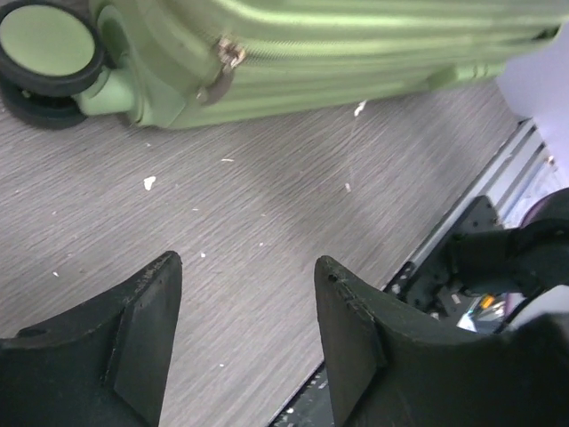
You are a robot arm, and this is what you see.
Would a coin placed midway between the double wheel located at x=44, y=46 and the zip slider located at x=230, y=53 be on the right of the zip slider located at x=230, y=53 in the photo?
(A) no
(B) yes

A

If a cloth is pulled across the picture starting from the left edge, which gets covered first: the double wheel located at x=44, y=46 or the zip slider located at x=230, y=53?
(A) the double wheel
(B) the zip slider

A

